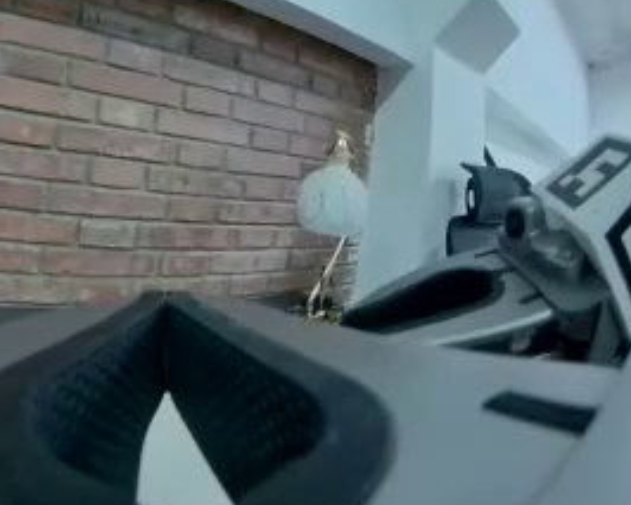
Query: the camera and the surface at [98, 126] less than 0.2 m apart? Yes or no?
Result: No
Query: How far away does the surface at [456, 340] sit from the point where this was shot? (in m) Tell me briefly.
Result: I'd say 0.187 m.
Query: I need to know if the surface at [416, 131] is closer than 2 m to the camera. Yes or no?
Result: Yes
